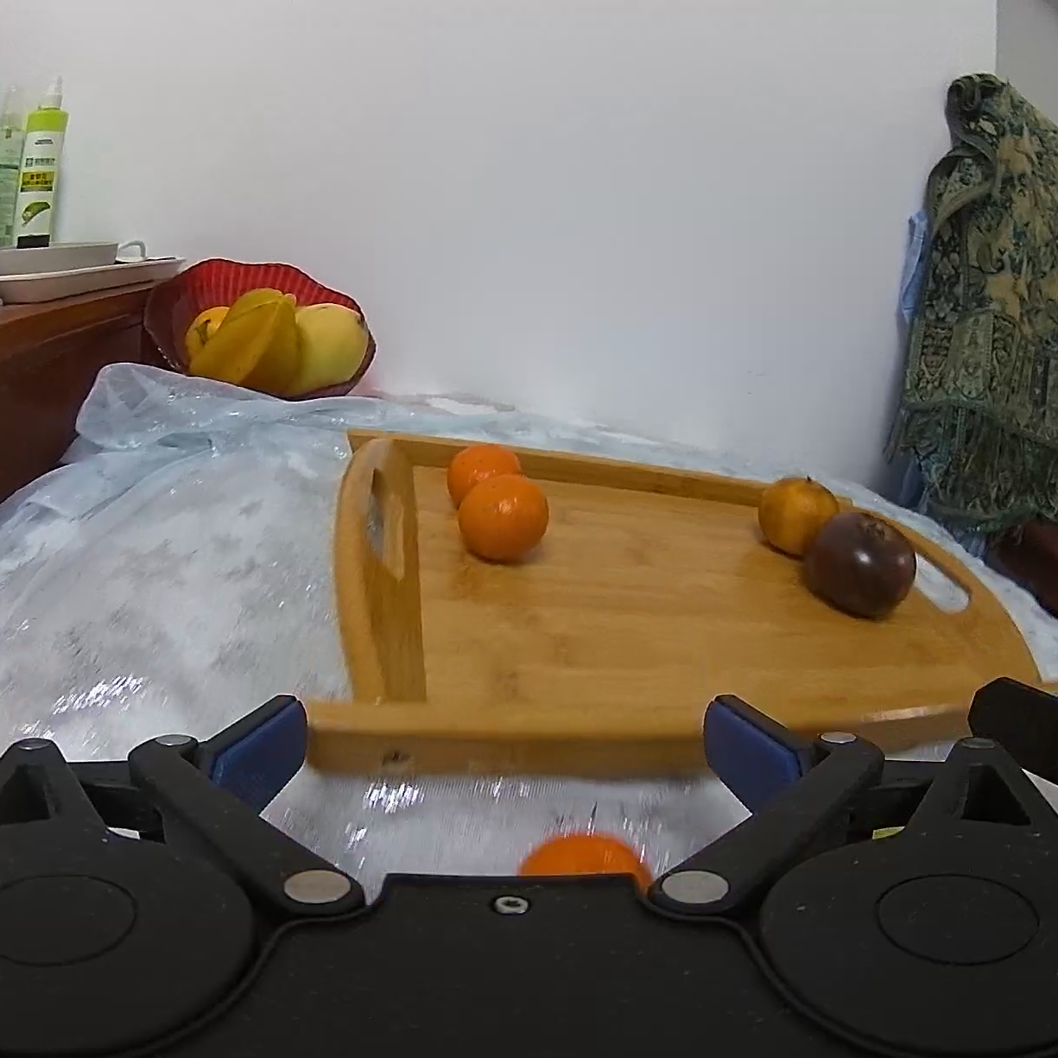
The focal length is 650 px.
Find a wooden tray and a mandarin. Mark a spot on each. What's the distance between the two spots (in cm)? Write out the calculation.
Wooden tray: pixel (587, 656), depth ≈ 24.9 cm
Mandarin: pixel (501, 520), depth ≈ 28.8 cm
Gap across the image ≈ 6.4 cm
Depth gap = 28.8 − 24.9 = 3.9 cm
Total distance = √(gap across the image² + depth gap²) = √(6.4² + 3.9²) = 7.5 cm
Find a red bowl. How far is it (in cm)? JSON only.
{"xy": [212, 282], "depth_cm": 54.7}
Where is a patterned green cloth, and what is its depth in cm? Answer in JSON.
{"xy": [1038, 294], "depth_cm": 62.8}
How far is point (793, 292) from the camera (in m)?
0.716
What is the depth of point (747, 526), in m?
0.407
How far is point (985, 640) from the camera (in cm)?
29.5
